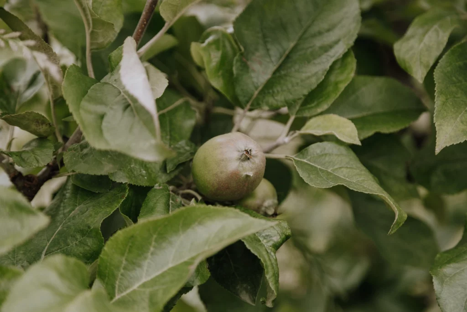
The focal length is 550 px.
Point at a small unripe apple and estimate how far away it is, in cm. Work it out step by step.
Pixel: (229, 167)
Opposite edges: (196, 183), (261, 149)
Span in the image = √((261 - 196)² + (183 - 149)²) = 73 px
Real span ≈ 4.1 cm
Distance from the camera = focal length · real span / span in the image = 550 · 4.1 / 73 = 30.9 cm
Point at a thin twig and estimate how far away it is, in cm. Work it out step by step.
Pixel: (54, 114)
Opposite edges: (47, 83), (60, 142)
Span in the image = √((60 - 47)² + (142 - 83)²) = 60 px
Real span ≈ 3.6 cm
Distance from the camera = focal length · real span / span in the image = 550 · 3.6 / 60 = 33.0 cm
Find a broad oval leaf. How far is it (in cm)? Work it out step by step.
Pixel: (341, 172)
Opposite edges: (301, 151), (406, 214)
Span in the image = √((406 - 301)² + (214 - 151)²) = 122 px
Real span ≈ 7.2 cm
Distance from the camera = focal length · real span / span in the image = 550 · 7.2 / 122 = 32.5 cm
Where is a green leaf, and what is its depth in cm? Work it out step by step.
Pixel: (118, 109)
Opposite edges: (76, 69), (148, 161)
Span in the image = √((148 - 76)² + (161 - 69)²) = 117 px
Real span ≈ 5.6 cm
Distance from the camera = focal length · real span / span in the image = 550 · 5.6 / 117 = 26.3 cm
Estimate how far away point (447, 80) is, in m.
0.326
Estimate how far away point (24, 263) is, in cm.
29.2
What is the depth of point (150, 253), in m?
0.267
